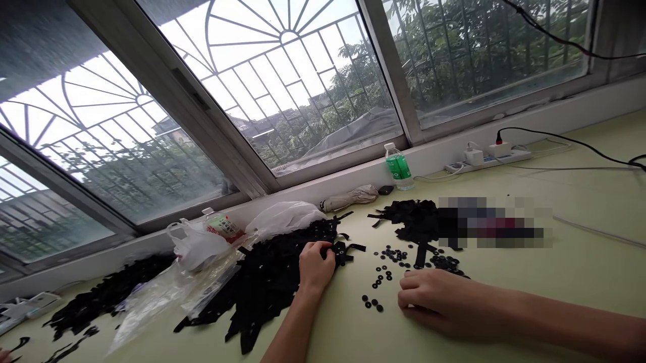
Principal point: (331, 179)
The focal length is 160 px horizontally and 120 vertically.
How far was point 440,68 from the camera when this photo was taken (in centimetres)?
125.3

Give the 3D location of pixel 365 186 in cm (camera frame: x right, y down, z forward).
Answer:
(12.4, 3.4, 59.4)

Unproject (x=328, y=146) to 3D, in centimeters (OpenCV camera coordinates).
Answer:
(-2.2, -25.0, 90.9)

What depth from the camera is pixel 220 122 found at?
641 mm

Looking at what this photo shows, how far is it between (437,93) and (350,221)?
180.8 centimetres

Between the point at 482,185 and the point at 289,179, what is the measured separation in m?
0.713

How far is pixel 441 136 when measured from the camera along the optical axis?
2.258 ft

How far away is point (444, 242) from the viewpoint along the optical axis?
327mm

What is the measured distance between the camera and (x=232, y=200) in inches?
30.62

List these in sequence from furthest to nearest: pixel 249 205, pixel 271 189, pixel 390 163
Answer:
pixel 271 189 > pixel 249 205 > pixel 390 163

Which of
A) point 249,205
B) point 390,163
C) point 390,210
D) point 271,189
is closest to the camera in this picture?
point 390,210

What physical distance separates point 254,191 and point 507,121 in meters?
1.072

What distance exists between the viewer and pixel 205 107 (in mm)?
617

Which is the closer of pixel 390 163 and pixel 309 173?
pixel 390 163

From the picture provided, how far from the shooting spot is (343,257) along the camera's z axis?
373mm

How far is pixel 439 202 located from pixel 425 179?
20.6 cm

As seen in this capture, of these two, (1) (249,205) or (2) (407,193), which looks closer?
(2) (407,193)

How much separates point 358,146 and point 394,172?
0.348m

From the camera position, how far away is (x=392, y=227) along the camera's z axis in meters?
0.425

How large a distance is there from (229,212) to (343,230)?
50.2 centimetres

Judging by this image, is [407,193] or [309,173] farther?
[309,173]

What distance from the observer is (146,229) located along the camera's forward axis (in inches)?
33.24

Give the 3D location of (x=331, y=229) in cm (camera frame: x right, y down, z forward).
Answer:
(-0.3, 20.7, 50.2)
